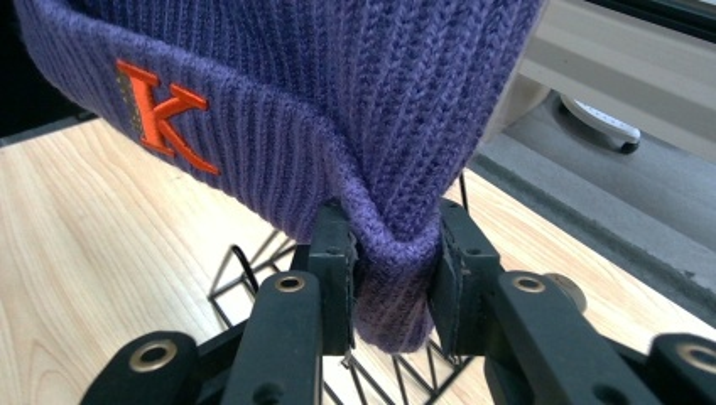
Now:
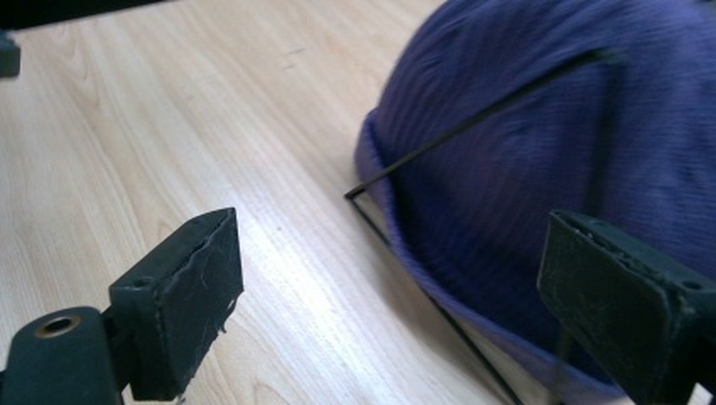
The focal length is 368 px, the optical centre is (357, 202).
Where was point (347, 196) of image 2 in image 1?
[208, 297]
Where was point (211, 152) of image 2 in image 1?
[93, 268]
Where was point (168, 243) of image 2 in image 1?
on the gripper
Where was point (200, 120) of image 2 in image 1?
[87, 238]
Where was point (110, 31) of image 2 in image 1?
[15, 158]
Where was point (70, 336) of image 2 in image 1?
on the gripper
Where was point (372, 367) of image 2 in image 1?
out of view
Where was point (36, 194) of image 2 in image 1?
out of view
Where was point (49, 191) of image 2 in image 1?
out of view
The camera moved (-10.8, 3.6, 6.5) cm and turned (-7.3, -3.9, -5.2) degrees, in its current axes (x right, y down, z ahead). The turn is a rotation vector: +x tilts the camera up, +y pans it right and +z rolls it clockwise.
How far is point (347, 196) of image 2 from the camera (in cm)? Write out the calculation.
In image 1: (208, 297)
Lens distortion: small
Corrected for the turn = (208, 297) rotated by (7.3, 3.9, 5.2) degrees = (234, 235)
Disparity in x = 234 - 347 = -113 px
Pixels from centre = 234 - 357 = -123 px
Depth = (focal length * move right - pixels from centre * move ahead) / disparity = (368 * (-10.8) - (-123) * 6.5) / (-113) = (-3974.4 - (-799.5)) / (-113) = -3174.9 / (-113) = 28.1 cm
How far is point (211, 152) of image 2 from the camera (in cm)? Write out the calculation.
In image 1: (93, 268)
Lens distortion: small
Corrected for the turn = (93, 268) rotated by (7.3, 3.9, 5.2) degrees = (129, 197)
Disparity in x = 129 - 211 = -82 px
Pixels from centre = 129 - 357 = -228 px
Depth = (focal length * move right - pixels from centre * move ahead) / disparity = (368 * (-10.8) - (-228) * 6.5) / (-82) = (-3974.4 - (-1482)) / (-82) = -2492.4 / (-82) = 30.4 cm
